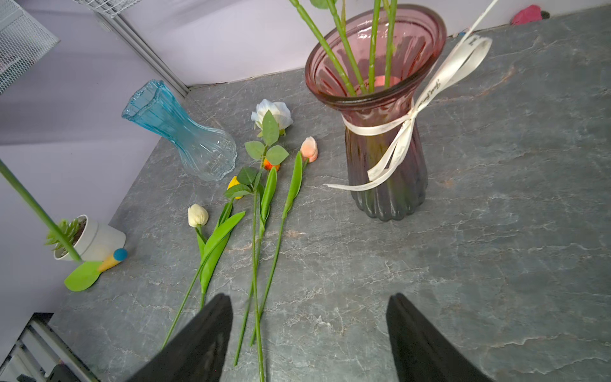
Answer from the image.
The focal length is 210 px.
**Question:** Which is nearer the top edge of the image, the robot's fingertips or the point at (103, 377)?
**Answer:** the robot's fingertips

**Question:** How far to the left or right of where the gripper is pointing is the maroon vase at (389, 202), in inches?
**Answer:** right: 3.9

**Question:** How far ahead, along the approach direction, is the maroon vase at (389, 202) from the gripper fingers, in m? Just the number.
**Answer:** 0.165

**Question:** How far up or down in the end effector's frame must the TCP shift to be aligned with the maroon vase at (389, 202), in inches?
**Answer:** down: 1.8

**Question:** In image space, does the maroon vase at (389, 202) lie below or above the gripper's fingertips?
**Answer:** above

